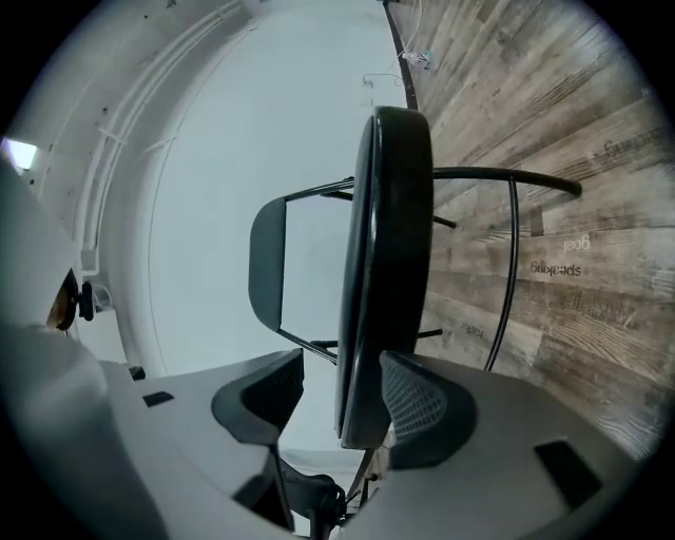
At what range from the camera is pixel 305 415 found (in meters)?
0.896

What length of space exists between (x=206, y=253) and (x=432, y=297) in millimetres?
1316

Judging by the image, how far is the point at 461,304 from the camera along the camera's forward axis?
0.490 m

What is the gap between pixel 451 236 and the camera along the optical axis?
0.561 metres

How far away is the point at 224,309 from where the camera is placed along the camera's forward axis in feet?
2.848

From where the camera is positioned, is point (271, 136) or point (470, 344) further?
point (271, 136)

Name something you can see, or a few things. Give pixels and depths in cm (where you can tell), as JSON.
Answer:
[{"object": "backrest", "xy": [267, 257], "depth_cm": 49.5}, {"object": "seat", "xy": [396, 243]}]

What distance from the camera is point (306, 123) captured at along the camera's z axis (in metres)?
0.773

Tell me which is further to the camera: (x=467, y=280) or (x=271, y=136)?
(x=271, y=136)

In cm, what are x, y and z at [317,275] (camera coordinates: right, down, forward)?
(-11.9, 2.4, 83.9)

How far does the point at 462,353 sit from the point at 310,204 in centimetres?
95.0

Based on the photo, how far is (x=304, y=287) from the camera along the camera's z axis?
2.784ft

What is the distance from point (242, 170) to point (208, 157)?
38.9 centimetres

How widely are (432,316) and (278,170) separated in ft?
3.632

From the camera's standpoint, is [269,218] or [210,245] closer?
[269,218]

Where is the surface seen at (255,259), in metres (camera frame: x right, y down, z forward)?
(-0.301, -0.040, 0.527)

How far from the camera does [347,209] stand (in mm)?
807

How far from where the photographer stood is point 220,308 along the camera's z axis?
0.869 meters
